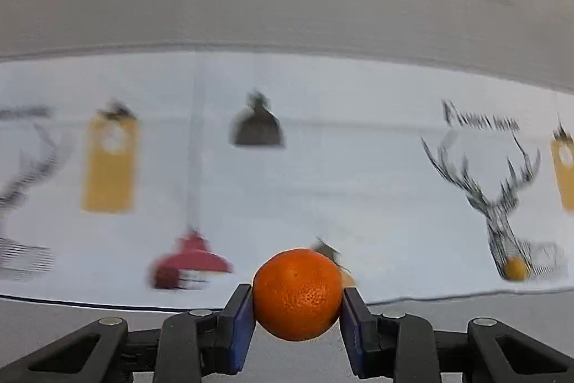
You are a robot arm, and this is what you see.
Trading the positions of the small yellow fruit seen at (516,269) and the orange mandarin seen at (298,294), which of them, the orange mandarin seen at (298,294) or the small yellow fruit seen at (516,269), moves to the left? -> the small yellow fruit
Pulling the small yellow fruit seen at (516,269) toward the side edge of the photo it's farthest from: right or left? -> left
